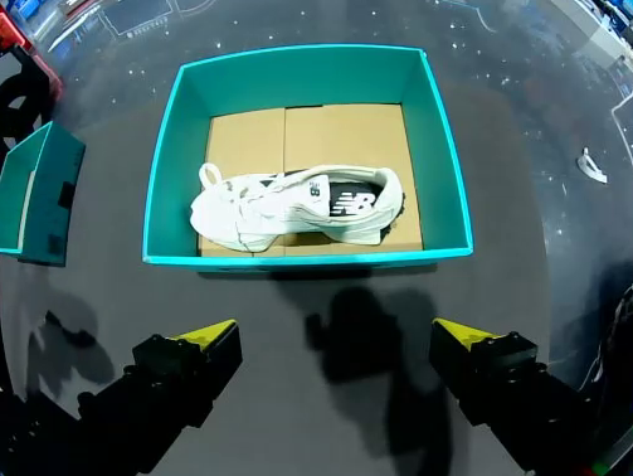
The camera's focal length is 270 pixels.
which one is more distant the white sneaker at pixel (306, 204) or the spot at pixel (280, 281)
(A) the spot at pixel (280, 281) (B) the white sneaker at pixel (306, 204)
(A) the spot at pixel (280, 281)
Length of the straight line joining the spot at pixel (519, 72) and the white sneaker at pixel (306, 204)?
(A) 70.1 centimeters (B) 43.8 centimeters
(A) 70.1 centimeters
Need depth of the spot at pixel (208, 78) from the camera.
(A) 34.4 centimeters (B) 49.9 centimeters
(A) 34.4 centimeters
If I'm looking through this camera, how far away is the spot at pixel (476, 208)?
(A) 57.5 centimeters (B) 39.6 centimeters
(B) 39.6 centimeters
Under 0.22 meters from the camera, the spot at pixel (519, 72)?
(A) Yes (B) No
(B) No
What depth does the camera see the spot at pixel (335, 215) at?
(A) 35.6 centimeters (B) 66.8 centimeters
(A) 35.6 centimeters
